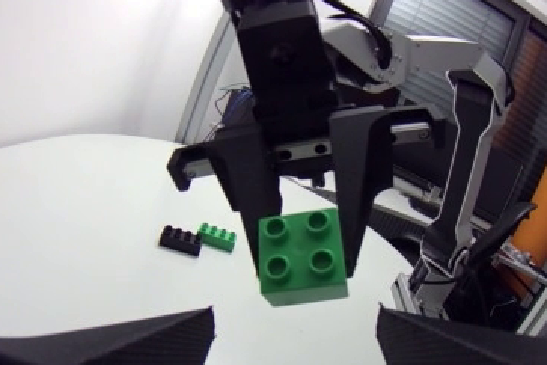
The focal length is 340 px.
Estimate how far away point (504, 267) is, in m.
1.823
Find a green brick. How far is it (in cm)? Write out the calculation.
Position in the image: (303, 258)
Edges: (257, 262), (342, 251)
Apparent span = √((342 - 257)² + (262 - 251)²) = 86 px
Actual span ≈ 3.1 cm
Distance = focal length × actual span / apparent span = 340 × 3.1 / 86 = 12.3 cm
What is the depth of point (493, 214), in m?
1.953
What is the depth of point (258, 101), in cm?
18.4
